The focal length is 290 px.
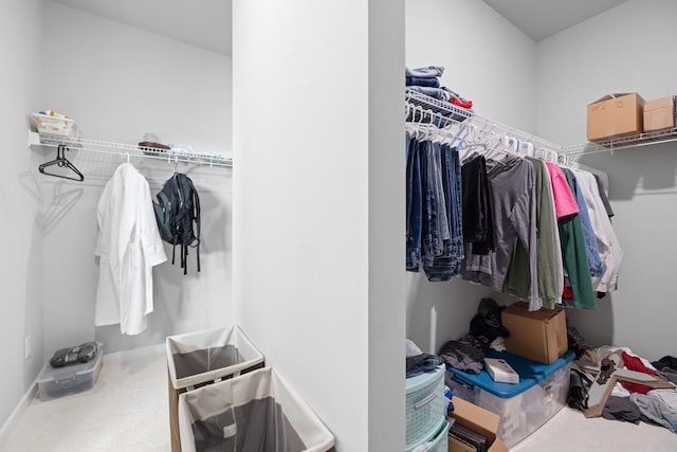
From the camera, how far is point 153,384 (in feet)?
6.91

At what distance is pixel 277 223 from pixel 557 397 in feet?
7.08

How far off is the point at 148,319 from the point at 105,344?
336mm

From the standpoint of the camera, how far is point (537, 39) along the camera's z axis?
2764 mm

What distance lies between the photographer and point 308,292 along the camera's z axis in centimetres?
84

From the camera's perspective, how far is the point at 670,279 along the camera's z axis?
211 cm

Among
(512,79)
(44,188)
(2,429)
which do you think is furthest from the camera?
(512,79)

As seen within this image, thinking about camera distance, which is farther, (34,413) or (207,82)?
(207,82)

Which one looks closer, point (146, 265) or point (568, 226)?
point (568, 226)

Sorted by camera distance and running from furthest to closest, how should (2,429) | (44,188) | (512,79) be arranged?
(512,79)
(44,188)
(2,429)

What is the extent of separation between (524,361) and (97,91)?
3.72 meters

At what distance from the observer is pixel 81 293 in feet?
7.47

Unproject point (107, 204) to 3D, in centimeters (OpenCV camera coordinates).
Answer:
(-178, -16, 221)

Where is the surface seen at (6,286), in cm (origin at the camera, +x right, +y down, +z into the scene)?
(-182, 33, 158)

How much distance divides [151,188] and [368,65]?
261 centimetres

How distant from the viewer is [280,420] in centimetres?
97

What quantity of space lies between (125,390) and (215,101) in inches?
101

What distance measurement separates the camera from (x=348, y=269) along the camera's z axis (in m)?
0.67

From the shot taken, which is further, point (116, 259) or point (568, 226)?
point (116, 259)

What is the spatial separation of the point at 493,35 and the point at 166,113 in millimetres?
2904

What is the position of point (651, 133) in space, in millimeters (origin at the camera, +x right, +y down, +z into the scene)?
(2145, -632, 1976)

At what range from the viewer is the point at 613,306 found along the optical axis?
91.7 inches

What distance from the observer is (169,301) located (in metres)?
2.64
